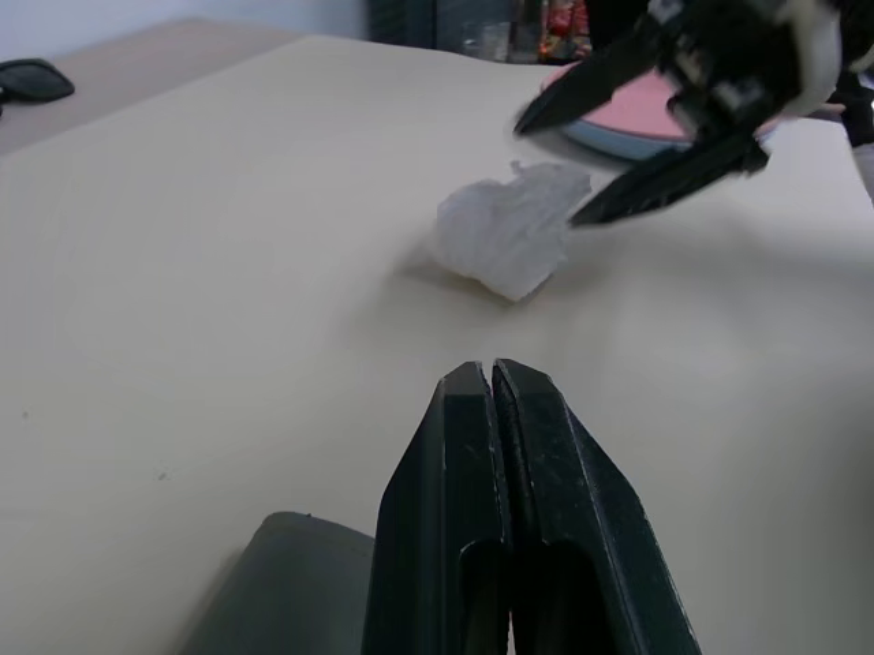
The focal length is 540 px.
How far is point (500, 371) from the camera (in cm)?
8.6
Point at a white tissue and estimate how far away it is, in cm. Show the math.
Location: (499, 235)
Opposite edges: (449, 195), (565, 240)
Apparent span = sqrt((565 - 449)^2 + (240 - 195)^2) = 124 px
Actual span ≈ 6.4 cm
Depth = focal length * actual span / apparent span = 540 * 6.4 / 124 = 27.9 cm
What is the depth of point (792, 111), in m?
0.223
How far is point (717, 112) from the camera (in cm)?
23.5
